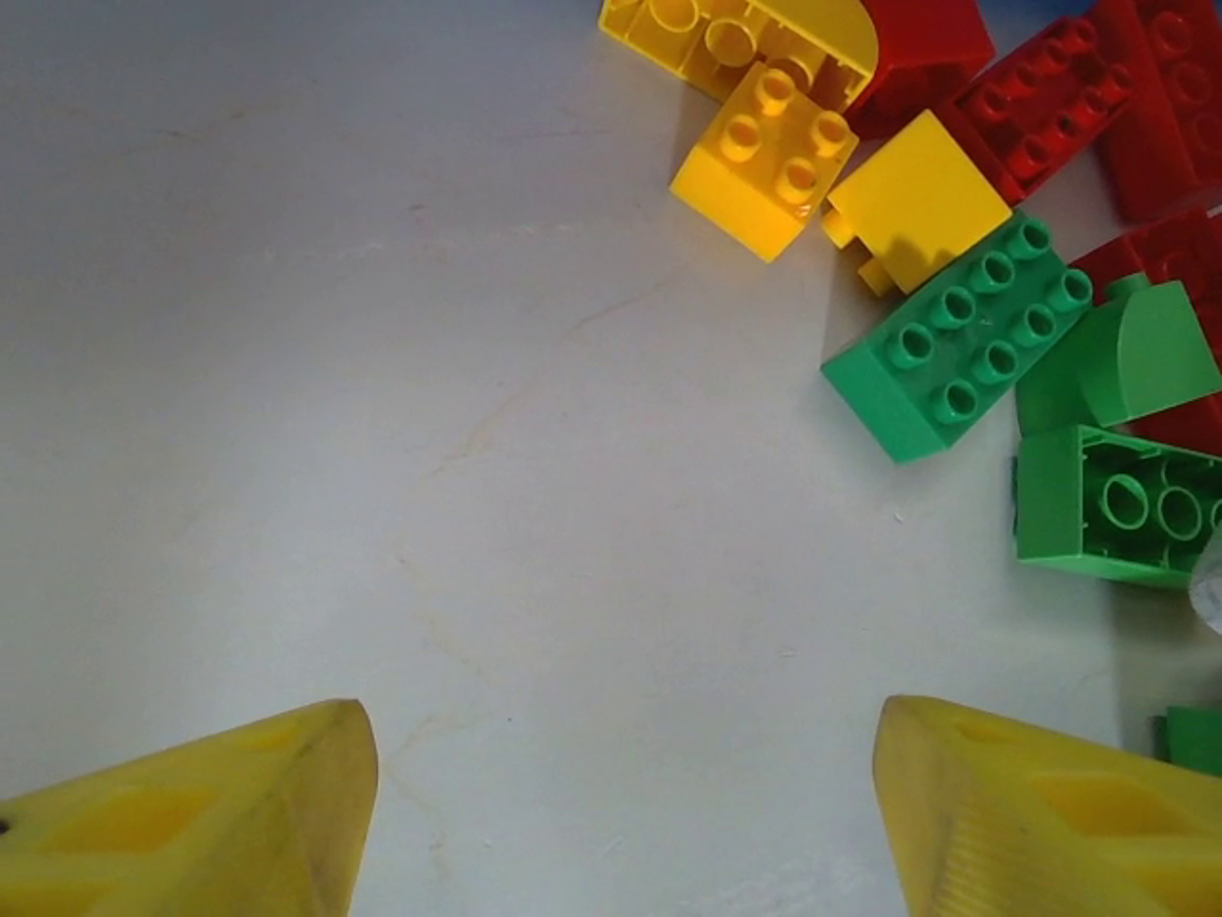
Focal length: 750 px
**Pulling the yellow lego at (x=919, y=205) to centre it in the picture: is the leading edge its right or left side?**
Left.

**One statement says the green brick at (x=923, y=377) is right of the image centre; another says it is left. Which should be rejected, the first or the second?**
The second.

